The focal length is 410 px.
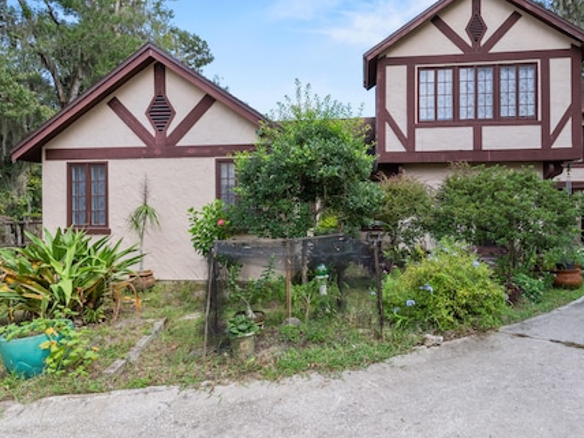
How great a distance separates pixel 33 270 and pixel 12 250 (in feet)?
3.32

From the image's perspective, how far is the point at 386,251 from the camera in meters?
7.39

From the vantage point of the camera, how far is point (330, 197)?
6.54m

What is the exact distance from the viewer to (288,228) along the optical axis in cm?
661

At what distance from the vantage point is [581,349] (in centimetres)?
445

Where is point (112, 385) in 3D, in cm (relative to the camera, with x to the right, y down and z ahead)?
(-171, 160, 414)

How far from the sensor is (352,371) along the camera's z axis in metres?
4.13

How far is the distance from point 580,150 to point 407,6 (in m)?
8.30

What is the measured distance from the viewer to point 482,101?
934 centimetres

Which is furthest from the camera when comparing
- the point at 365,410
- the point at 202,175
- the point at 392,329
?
the point at 202,175

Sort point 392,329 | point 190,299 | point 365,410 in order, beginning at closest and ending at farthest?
1. point 365,410
2. point 392,329
3. point 190,299

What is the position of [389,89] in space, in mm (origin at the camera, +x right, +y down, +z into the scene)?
(2397, -3156, 9769)

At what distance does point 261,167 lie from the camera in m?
6.54

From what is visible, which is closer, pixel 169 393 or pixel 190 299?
pixel 169 393

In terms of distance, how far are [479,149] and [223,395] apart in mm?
8124

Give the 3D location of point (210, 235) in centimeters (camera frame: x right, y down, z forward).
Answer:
(-147, 30, 777)

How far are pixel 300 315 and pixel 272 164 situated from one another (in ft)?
7.64

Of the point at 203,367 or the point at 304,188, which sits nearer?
the point at 203,367

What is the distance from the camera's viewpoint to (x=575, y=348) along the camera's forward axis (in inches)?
177

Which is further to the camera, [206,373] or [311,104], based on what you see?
[311,104]

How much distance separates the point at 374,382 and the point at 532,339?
93.8 inches

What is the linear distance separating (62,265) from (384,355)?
14.1 ft

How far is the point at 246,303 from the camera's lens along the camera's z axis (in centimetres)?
520
